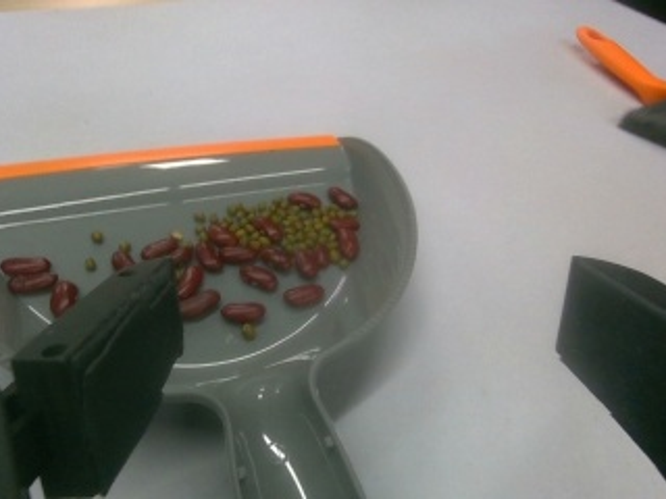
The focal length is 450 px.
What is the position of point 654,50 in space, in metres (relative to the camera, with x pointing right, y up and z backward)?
(0.329, 0.203, -0.465)

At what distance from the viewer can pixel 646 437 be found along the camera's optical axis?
7.2 centimetres

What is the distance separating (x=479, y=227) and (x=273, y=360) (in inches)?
5.13

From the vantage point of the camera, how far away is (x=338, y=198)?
208 millimetres

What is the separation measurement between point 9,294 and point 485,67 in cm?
35.7

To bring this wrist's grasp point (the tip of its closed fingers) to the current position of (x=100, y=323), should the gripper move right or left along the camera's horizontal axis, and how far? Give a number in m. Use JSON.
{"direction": "left", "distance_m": 0.041}

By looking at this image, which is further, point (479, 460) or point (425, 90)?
point (425, 90)

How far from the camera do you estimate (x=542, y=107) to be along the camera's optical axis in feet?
1.100

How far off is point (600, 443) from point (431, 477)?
2.66 inches

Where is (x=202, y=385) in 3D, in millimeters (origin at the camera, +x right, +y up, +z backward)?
(-44, -46, -150)

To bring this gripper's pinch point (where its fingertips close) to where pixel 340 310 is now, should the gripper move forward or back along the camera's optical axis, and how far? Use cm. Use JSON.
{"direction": "forward", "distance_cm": 6.9}

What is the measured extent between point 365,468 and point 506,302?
100mm

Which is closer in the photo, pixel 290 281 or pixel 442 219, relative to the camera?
pixel 290 281

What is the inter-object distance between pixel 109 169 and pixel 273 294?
0.313ft

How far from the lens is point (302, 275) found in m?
0.185

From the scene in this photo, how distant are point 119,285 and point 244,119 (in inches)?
8.08

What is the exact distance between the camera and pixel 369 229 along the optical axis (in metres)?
0.203

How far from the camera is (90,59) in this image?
0.281 meters

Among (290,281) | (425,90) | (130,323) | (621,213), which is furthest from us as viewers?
(425,90)

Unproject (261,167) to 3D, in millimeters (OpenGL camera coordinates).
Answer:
(-35, 40, -220)

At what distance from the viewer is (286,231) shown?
7.61 inches

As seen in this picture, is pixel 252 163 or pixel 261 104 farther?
pixel 261 104

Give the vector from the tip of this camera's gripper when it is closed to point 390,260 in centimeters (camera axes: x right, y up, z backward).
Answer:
(1.6, 0.3, -7.7)

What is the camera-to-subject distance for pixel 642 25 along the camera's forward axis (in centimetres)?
51.1

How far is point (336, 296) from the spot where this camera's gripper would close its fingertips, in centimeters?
7.3

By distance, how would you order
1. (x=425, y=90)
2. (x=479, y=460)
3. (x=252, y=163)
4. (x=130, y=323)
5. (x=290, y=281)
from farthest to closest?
(x=425, y=90)
(x=252, y=163)
(x=290, y=281)
(x=479, y=460)
(x=130, y=323)

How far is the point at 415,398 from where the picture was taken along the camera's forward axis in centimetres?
16.5
